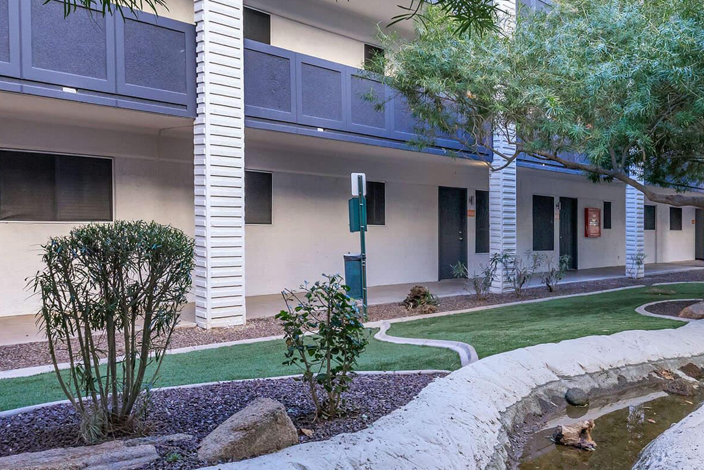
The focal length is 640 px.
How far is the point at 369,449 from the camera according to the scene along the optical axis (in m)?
4.13

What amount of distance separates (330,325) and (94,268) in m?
1.74

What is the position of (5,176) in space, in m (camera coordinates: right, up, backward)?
(-5.29, 0.90, -10.23)

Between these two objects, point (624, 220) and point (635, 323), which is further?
point (624, 220)

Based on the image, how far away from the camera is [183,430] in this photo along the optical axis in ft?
15.3

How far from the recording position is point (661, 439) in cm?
480

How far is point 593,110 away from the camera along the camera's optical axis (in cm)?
977

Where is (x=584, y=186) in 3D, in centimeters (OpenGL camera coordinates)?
(816, 169, -2161)

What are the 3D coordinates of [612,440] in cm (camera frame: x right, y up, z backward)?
(234, -184, -551)

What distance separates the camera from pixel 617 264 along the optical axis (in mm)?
24169

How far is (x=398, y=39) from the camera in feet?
46.2

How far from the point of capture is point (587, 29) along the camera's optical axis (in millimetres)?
9557

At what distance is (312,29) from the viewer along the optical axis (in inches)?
536

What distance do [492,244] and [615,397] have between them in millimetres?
7646

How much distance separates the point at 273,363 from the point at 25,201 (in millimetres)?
5767

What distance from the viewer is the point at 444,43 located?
37.5ft

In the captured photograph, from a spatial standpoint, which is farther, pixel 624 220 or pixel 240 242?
pixel 624 220

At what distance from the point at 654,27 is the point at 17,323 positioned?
10152mm

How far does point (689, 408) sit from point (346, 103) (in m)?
7.83

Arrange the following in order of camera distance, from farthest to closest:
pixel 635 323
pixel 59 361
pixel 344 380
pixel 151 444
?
1. pixel 635 323
2. pixel 59 361
3. pixel 344 380
4. pixel 151 444

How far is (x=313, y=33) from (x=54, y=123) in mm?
5626

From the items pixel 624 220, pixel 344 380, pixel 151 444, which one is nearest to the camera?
pixel 151 444

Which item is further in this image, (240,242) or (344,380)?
(240,242)
